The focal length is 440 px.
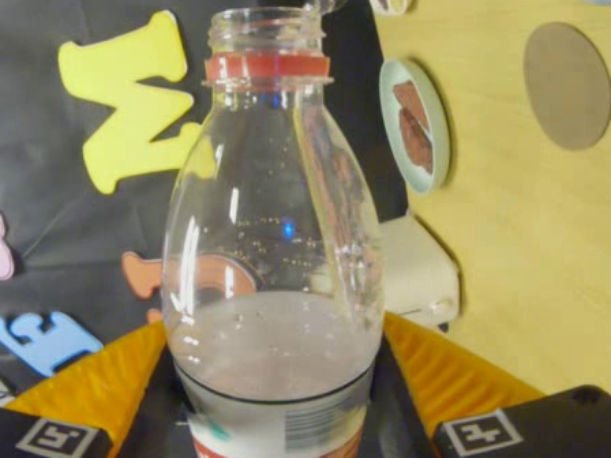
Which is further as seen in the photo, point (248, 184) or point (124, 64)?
point (124, 64)

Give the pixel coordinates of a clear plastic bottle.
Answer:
(273, 250)

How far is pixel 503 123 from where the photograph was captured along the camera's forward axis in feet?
1.201

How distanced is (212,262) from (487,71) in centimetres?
36.9

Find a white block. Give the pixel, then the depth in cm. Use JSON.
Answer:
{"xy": [420, 270], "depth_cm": 60.7}

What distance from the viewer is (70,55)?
0.711m

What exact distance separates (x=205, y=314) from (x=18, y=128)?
91.2 cm

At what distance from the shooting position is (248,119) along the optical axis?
91 mm

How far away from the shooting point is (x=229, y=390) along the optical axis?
0.338 ft

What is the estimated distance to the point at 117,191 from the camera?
2.749 ft

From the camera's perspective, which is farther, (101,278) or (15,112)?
(101,278)

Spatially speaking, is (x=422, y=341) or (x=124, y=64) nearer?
(x=422, y=341)

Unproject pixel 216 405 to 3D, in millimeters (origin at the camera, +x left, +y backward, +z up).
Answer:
(22, -107, -55)

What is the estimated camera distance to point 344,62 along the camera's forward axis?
2.487 ft

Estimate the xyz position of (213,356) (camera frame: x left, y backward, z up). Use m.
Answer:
(0.021, -0.102, -0.037)

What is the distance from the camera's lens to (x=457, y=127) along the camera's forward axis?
47.5 cm

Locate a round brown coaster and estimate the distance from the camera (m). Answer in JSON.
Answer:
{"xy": [566, 86], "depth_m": 0.254}

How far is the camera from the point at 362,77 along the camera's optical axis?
76.9 cm

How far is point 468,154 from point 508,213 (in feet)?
0.332

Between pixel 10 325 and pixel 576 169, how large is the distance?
1.229 metres
